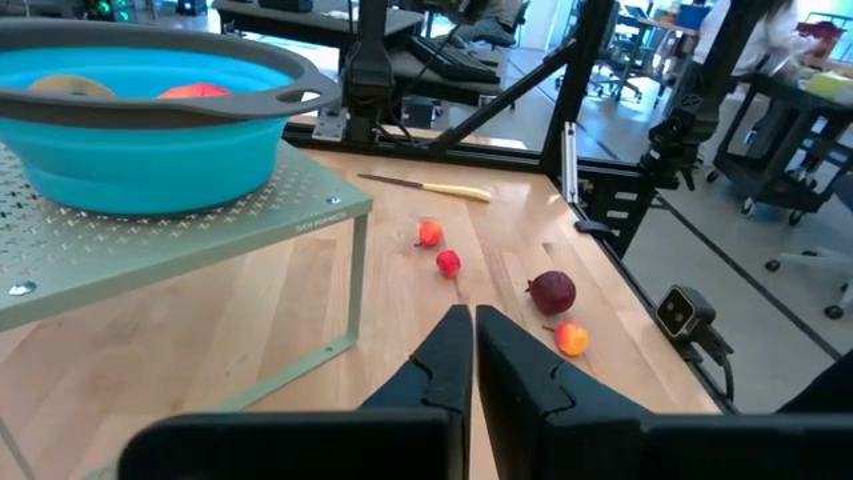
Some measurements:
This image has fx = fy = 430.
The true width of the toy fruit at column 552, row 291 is 4.6 centimetres.
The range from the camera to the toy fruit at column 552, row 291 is 46.3 centimetres.
